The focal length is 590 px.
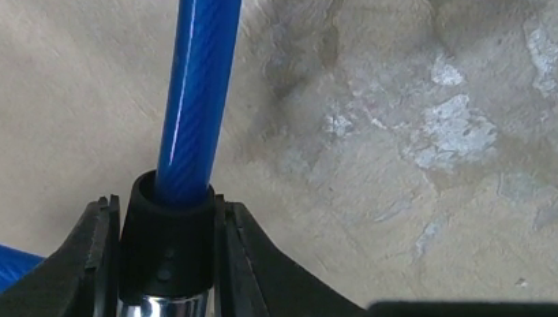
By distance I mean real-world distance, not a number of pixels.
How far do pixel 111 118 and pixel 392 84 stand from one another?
9.3 centimetres

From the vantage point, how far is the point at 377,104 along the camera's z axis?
0.513ft

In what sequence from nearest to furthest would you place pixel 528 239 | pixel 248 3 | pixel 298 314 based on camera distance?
pixel 298 314
pixel 248 3
pixel 528 239

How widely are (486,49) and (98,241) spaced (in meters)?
0.093

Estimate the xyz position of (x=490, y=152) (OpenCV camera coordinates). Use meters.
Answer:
(0.051, -0.002, 0.156)

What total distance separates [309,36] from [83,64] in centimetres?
7.6

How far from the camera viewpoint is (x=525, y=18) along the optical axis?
0.428 feet

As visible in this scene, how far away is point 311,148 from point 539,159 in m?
0.056

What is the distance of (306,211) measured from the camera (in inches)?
7.55

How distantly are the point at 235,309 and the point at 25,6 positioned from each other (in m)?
0.123

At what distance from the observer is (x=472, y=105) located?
148mm

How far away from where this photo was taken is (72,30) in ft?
0.563

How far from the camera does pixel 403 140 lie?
161 mm

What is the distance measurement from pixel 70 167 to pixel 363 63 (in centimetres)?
12.5

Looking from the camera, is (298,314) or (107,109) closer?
(298,314)

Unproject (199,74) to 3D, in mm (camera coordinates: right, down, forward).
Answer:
(-16, -17, 119)

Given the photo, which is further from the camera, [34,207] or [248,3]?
[34,207]

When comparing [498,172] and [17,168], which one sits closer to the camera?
[498,172]

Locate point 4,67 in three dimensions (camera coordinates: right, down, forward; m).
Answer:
(-0.096, -0.031, 0.194)

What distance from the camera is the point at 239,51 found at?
0.519ft

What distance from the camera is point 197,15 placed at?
11.3 centimetres

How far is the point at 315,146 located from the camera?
173 mm

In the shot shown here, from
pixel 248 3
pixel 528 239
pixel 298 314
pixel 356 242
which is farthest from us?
pixel 356 242
